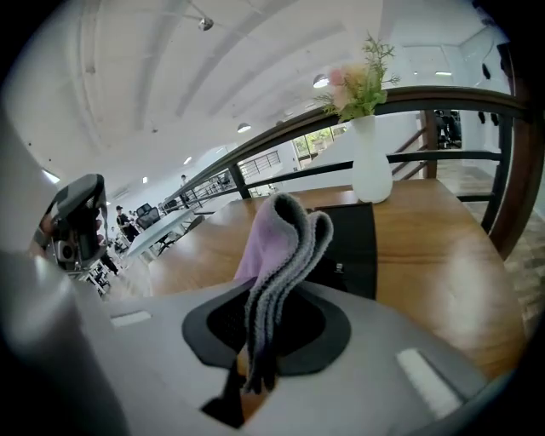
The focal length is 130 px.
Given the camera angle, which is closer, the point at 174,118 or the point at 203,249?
the point at 203,249

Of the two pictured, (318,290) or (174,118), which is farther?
(174,118)

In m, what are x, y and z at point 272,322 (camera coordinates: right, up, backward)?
(0.001, -0.071, -0.072)

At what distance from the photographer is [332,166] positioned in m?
0.503

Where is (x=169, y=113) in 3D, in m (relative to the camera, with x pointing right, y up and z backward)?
(-3.369, 3.422, -2.968)

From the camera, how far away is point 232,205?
0.728 metres

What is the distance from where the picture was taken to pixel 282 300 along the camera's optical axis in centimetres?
7.5

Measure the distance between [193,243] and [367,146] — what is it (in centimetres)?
63.1

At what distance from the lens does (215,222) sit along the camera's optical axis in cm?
57.6

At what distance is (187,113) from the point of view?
3438 millimetres

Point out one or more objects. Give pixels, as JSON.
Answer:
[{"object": "cloth", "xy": [276, 250]}, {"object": "telephone", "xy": [352, 243]}]

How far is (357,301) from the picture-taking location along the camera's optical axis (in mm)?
60

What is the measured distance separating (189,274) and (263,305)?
321 millimetres

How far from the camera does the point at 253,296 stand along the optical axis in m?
0.074

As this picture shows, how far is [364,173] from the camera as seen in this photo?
26.8 centimetres

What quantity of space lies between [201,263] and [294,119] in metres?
0.594

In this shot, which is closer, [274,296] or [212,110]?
[274,296]

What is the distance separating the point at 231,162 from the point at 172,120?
5086mm
